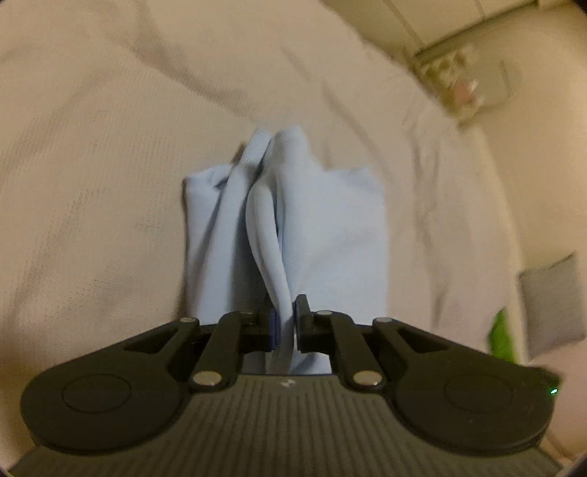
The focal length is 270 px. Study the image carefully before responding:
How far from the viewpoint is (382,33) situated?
4.637 feet

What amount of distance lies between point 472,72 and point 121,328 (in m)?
2.040

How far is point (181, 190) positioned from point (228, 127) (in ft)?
0.264

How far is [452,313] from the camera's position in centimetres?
47.6

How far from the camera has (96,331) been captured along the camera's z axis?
0.119m

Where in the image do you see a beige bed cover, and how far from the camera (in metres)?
[92,184], 0.136 metres

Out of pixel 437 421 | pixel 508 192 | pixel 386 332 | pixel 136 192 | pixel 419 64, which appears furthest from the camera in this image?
pixel 419 64

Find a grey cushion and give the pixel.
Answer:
[550, 305]

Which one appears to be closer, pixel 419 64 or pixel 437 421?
pixel 437 421

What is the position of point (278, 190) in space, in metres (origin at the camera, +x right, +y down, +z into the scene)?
(-0.008, -0.029, 0.173)

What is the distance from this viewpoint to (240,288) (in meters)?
0.166

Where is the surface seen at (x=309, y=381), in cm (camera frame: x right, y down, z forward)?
(0.5, 3.6, 6.1)

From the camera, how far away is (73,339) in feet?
0.350

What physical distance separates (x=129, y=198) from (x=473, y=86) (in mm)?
1912

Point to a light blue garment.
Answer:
(330,228)

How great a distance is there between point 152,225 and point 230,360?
0.406ft

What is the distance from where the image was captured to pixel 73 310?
112mm

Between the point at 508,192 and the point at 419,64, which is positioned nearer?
the point at 508,192

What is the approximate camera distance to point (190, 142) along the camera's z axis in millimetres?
195

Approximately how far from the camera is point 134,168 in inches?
6.24
